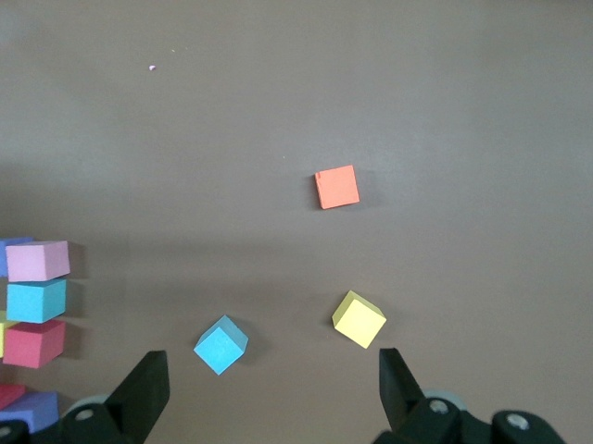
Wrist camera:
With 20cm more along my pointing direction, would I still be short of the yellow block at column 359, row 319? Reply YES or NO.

YES

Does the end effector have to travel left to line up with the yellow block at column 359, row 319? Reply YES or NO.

NO

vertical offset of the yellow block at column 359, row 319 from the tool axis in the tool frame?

14.4cm down

